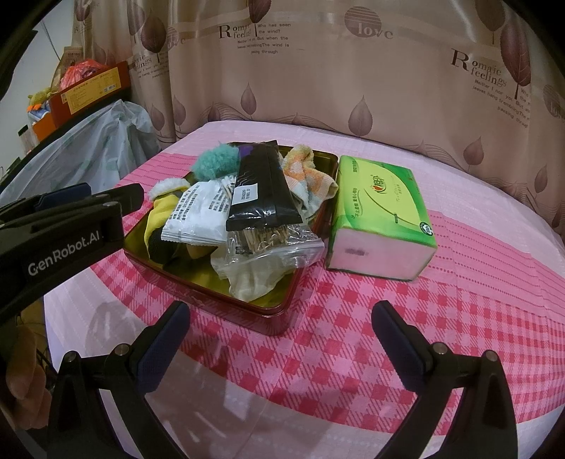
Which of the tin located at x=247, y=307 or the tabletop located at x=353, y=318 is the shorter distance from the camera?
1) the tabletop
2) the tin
2
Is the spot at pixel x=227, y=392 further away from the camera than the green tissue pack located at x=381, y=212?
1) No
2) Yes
1
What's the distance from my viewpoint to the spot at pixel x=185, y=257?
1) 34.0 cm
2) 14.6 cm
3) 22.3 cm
3
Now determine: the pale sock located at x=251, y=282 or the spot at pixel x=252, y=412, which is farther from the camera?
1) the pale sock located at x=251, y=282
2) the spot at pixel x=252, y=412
1
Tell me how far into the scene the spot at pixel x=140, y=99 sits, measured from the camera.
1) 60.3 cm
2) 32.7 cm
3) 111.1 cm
1
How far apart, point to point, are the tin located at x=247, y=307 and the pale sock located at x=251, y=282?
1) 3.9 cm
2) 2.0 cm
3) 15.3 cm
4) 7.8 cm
1
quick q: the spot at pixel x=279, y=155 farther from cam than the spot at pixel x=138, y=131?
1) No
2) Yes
1
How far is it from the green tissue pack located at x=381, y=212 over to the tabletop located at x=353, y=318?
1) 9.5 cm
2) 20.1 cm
1
